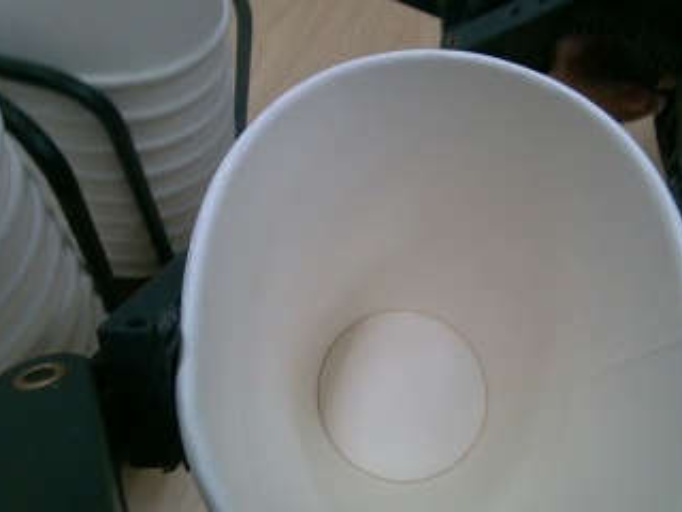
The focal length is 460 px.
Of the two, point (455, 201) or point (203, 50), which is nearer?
point (455, 201)

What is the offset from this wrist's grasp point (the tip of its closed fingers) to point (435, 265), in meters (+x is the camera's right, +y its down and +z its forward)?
(0.009, 0.001, 0.021)

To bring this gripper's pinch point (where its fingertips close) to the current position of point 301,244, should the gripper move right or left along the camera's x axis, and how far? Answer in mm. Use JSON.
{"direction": "left", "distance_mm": 27}

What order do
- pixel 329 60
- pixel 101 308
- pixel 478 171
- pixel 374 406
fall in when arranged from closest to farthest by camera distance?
pixel 478 171, pixel 374 406, pixel 101 308, pixel 329 60

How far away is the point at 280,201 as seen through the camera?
87 mm

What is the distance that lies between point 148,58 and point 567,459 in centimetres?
15.5

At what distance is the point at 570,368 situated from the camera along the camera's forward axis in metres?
0.093

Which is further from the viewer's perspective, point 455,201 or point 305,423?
point 305,423

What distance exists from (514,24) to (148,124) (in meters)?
0.130

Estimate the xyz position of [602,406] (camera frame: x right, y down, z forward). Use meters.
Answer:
(0.049, 0.028, 0.082)

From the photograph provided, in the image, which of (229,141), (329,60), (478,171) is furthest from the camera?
(329,60)

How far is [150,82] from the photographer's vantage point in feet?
0.494

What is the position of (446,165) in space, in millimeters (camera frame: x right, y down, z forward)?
(22, -19, 94)

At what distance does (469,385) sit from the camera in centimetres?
15.3

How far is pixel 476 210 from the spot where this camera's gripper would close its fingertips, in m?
0.019

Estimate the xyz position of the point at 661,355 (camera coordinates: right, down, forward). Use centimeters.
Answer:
(5.3, 1.7, 7.3)

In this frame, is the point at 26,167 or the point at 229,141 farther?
the point at 229,141

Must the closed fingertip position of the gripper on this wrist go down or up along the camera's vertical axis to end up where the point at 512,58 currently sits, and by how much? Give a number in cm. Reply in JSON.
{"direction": "up", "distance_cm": 7.3}

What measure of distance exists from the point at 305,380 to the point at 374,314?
39mm

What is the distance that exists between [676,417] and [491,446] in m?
0.063

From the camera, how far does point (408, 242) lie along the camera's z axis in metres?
0.122

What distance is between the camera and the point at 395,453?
14.6 cm

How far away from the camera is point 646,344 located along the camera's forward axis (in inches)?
2.97

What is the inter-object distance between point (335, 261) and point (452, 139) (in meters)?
0.044

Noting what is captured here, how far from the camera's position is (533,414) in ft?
0.350

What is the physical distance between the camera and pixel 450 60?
7.8cm

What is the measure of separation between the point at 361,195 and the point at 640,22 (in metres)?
0.120
